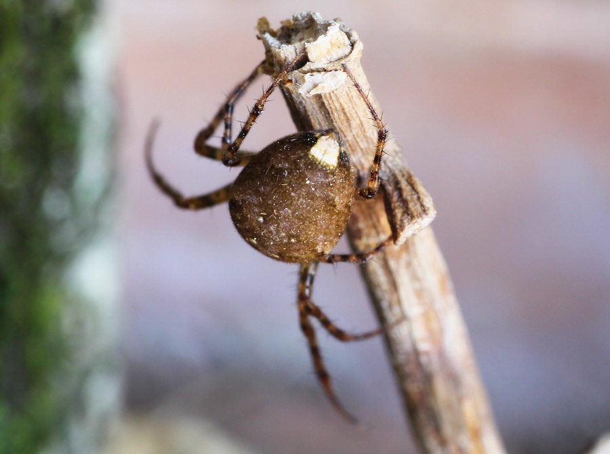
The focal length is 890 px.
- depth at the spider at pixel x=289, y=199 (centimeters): 4.3
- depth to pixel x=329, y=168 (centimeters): 4.2
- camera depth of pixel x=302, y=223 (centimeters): 4.4
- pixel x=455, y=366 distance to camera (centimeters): 4.9
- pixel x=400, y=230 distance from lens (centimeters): 4.2
